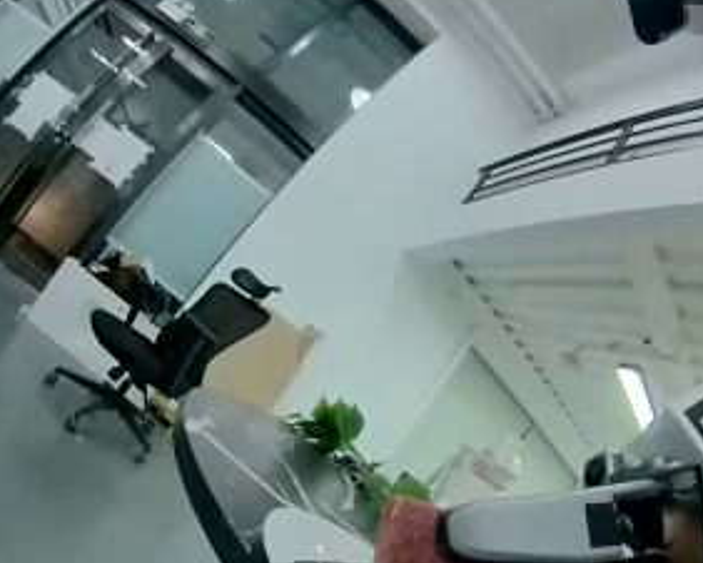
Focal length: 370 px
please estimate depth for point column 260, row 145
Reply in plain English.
Point column 260, row 145 has a depth from the camera of 11.6ft.
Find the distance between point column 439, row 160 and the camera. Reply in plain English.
The camera is separated from point column 439, row 160 by 12.6ft.
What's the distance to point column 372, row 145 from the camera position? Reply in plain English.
Point column 372, row 145 has a depth from the camera of 11.8ft.
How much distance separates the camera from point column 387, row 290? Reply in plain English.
Relative to the camera, point column 387, row 290 sits at a depth of 11.7ft.
